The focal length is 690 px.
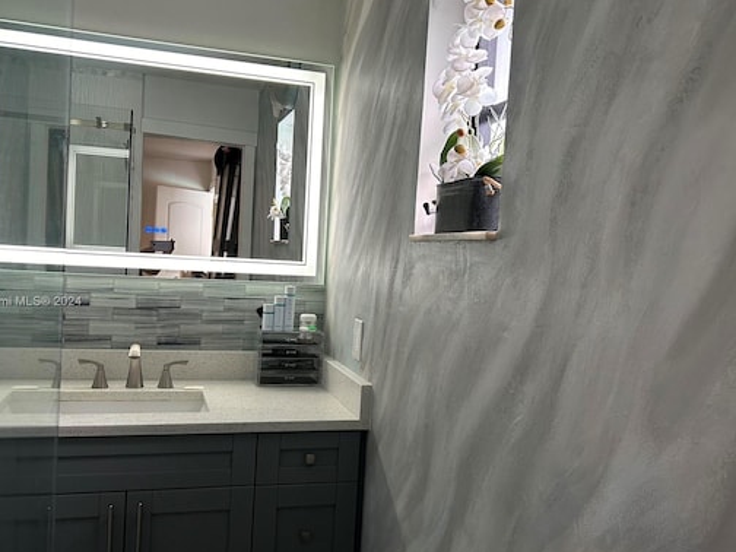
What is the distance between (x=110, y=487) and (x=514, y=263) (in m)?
1.29

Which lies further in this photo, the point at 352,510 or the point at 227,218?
the point at 227,218

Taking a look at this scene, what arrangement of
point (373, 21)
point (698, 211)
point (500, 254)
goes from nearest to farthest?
1. point (698, 211)
2. point (500, 254)
3. point (373, 21)

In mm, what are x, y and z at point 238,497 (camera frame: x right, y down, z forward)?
(-374, 640, 1974)

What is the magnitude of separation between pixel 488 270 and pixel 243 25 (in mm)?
1647

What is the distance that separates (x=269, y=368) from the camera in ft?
8.11

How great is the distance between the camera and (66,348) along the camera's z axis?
94.4 inches

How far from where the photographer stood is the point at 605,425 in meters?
0.98

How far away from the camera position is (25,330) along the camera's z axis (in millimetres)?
1131

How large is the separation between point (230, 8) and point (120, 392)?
4.63 feet

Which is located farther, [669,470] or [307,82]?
[307,82]

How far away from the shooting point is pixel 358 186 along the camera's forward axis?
230cm

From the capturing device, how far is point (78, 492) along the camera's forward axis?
6.04ft

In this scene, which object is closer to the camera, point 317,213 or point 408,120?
point 408,120

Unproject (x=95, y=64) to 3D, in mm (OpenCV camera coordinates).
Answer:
(-942, -729, 2412)

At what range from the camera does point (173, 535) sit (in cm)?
194

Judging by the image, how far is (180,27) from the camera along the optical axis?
249 centimetres

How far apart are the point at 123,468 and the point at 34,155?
104 cm

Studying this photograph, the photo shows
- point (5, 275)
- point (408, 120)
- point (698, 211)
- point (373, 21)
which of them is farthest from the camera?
point (373, 21)

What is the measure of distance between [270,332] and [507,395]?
1349 millimetres

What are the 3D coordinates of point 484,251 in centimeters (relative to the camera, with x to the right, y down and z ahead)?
(23, -5, 138)

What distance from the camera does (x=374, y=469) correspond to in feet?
6.55

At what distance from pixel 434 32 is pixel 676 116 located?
0.99 metres
